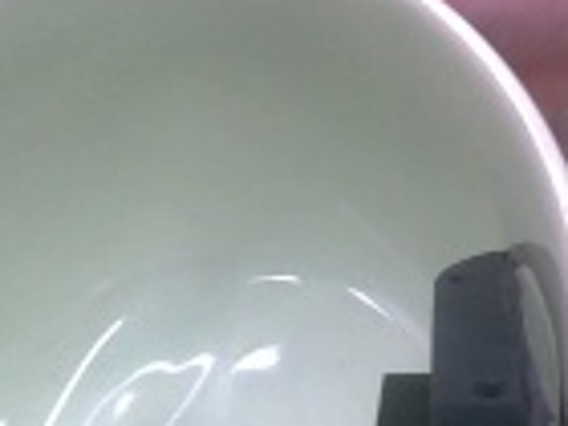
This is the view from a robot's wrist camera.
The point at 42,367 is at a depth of 0.18 m.
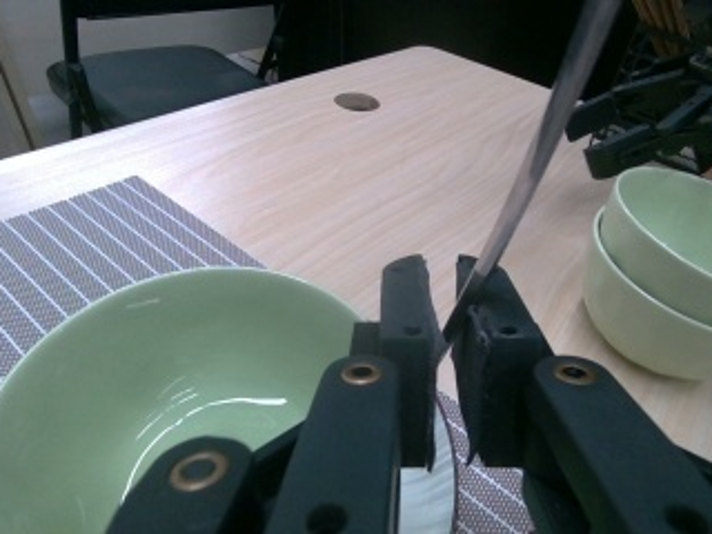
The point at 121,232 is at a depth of 0.32 m.
